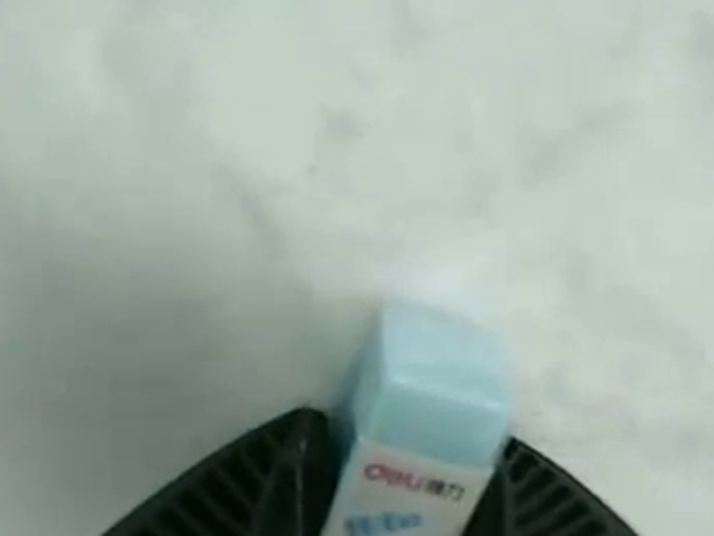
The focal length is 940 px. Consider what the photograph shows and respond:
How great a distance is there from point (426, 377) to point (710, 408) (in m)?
0.05

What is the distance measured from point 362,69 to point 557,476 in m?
0.06

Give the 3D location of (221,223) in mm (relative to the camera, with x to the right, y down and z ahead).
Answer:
(-19, -6, 131)

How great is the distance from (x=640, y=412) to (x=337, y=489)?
4.9 cm

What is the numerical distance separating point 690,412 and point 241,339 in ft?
0.22

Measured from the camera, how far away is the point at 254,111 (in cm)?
12.5

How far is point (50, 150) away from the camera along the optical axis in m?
0.13

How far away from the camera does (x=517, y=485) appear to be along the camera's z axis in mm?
118

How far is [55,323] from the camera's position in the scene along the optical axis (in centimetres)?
13.9

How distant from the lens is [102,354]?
14.1 centimetres

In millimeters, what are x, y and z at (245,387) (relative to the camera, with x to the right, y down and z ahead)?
(-17, 18, 142)

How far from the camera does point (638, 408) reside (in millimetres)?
140

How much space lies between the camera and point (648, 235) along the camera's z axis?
128mm

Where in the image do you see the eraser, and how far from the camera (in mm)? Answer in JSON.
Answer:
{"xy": [426, 381], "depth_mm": 119}

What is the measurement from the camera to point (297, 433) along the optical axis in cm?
13.1
